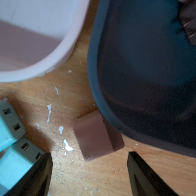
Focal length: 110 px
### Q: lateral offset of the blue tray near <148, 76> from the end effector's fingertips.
7.1 centimeters to the right

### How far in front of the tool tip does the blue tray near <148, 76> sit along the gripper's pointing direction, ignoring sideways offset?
roughly 6.9 centimeters

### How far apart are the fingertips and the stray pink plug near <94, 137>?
roughly 1.9 centimeters

